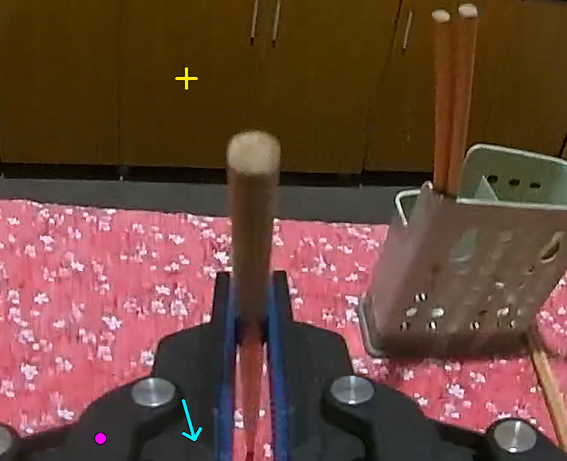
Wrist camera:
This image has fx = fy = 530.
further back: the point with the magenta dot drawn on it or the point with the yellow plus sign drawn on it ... the point with the yellow plus sign drawn on it
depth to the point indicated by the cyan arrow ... 7.5 centimeters
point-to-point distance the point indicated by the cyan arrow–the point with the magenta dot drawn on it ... 1.4 centimeters
